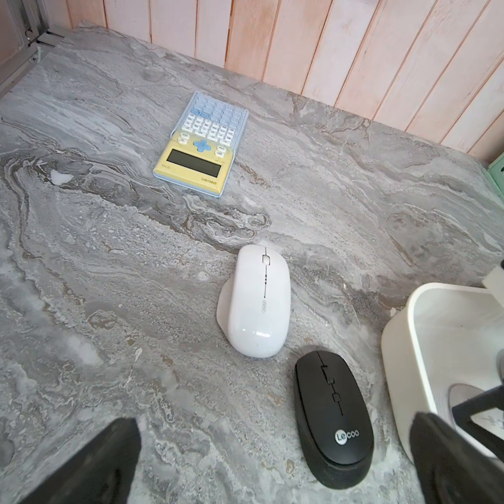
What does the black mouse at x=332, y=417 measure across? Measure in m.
Approx. 0.058 m
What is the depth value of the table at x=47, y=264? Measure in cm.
Approx. 25.4 cm
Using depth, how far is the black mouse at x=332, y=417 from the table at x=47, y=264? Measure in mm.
Approx. 270 mm
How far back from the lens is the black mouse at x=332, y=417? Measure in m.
Approx. 0.227 m
